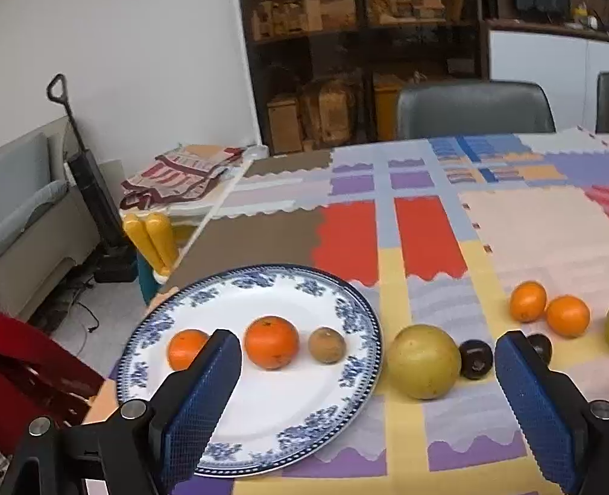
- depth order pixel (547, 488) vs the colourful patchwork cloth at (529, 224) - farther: the colourful patchwork cloth at (529, 224)
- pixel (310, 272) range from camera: 34.8 cm
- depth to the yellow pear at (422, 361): 20.6 cm
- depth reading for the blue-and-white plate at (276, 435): 21.2 cm
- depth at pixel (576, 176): 45.1 cm
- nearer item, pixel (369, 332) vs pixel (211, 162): pixel (369, 332)
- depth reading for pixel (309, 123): 140.0 cm
